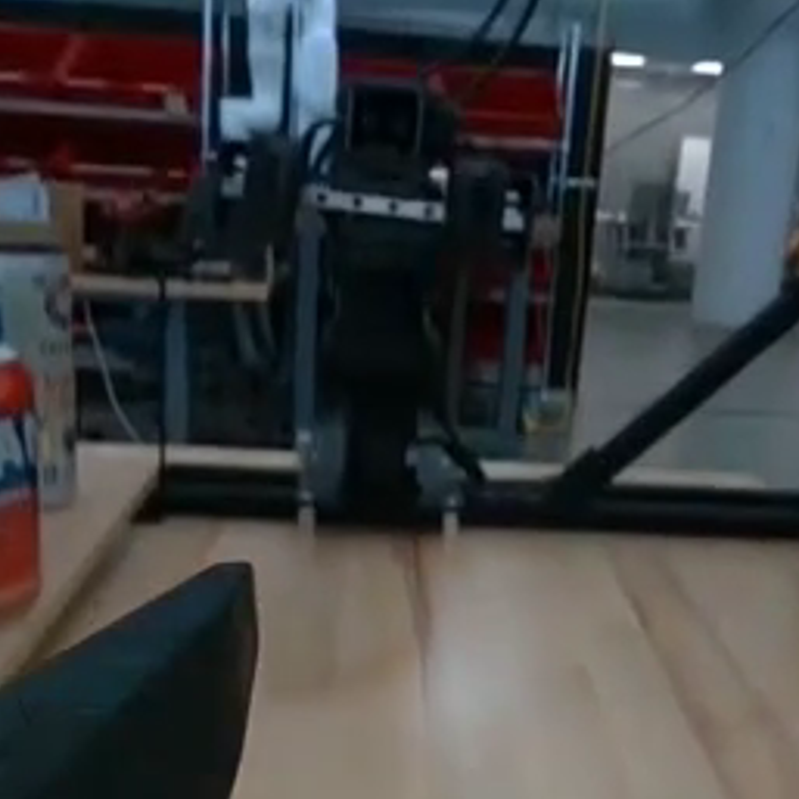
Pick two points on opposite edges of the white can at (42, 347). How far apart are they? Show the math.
Real size ≈ 13.4 cm
Endpoints: (14, 254), (77, 459)
Size in the image = √((77 − 14)² + (459 − 254)²) = 214 px
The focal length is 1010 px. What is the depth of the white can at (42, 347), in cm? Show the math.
Depth = focal length × real size ÷ size in the image = 1010 × 13.4 ÷ 214 = 63.2 cm
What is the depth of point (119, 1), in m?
4.340
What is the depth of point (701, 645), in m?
0.602
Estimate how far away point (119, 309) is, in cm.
339.2
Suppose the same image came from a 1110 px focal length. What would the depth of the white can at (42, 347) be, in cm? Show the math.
Depth = focal length × real size ÷ size in the image = 1110 × 13.4 ÷ 214 = 69.5 cm
